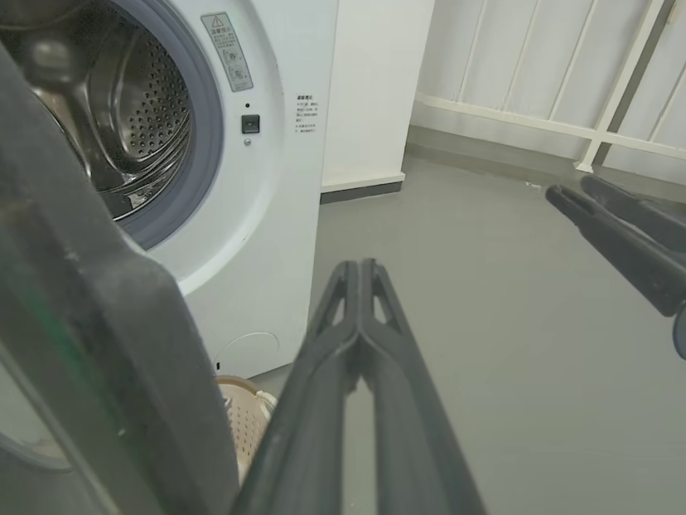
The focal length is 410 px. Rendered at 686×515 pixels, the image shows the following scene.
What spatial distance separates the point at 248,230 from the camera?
22.05 inches

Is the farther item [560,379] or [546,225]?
[546,225]

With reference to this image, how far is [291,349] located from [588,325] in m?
0.745

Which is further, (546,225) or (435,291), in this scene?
(546,225)

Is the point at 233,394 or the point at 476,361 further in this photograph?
the point at 476,361

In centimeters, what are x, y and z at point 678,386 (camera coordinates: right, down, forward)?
(73.5, 28.6, 83.9)

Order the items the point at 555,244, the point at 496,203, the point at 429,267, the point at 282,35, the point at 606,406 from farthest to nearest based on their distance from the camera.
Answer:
1. the point at 496,203
2. the point at 555,244
3. the point at 429,267
4. the point at 606,406
5. the point at 282,35

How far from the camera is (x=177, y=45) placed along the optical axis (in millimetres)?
411

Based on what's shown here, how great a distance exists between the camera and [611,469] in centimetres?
68.0

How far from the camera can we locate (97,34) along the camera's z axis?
2.222 ft

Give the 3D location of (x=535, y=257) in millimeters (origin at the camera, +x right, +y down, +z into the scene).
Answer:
(592, 1, 1220)

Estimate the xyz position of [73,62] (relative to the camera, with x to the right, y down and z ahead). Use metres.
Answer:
(-0.449, -0.325, 0.683)

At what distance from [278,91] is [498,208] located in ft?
3.884

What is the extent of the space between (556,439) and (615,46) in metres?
1.576

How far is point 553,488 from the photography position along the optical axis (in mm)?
649

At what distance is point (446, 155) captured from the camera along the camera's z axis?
1783mm

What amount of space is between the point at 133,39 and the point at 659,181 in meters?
2.022

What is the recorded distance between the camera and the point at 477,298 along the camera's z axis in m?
1.029

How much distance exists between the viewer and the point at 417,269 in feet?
3.610

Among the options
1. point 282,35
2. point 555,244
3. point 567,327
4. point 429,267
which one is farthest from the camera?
point 555,244

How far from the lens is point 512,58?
166.3 cm

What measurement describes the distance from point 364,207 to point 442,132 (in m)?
0.848

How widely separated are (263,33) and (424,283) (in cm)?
76.1
